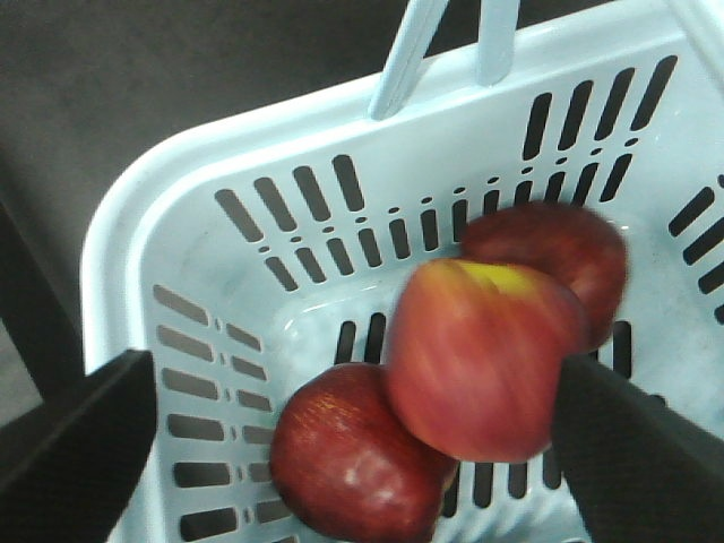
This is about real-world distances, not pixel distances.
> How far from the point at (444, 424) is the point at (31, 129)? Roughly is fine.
0.38 meters
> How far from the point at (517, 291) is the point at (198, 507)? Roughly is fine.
0.13 meters
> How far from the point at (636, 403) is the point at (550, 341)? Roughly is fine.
0.09 meters
